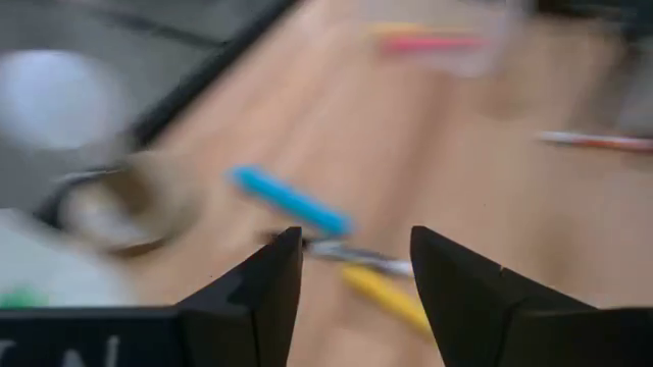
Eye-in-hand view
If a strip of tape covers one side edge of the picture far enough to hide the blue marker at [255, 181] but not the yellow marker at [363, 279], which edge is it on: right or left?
Left.

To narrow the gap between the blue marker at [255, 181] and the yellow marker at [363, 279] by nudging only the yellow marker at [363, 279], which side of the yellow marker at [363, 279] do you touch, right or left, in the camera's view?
Right.

